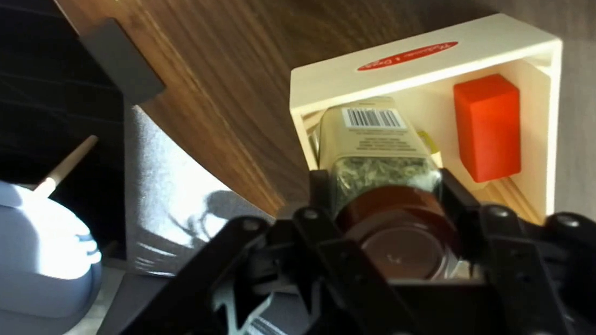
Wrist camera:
Report the longest visible dimension of the red block at (485, 97).

62 mm

distance camera the red block at (485, 97)

222 mm

